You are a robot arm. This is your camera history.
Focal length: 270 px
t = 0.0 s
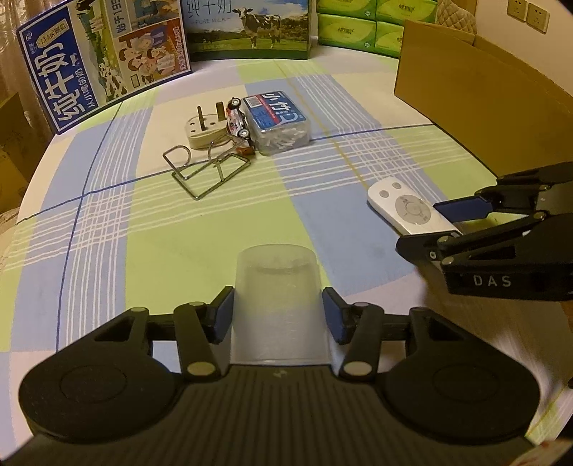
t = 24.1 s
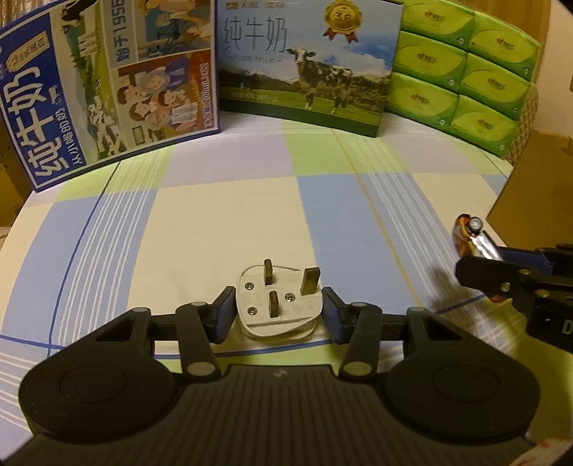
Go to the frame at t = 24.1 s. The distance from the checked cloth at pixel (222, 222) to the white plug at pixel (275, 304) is 12 centimetres.
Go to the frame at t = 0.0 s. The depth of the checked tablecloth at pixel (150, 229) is 21 centimetres.
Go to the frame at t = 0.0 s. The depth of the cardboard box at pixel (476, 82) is 21 centimetres.
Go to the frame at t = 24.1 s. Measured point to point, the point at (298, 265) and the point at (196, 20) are 28 centimetres apart.
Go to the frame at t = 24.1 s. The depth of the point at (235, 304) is 14 centimetres.
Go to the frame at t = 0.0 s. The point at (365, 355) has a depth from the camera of 7 centimetres.
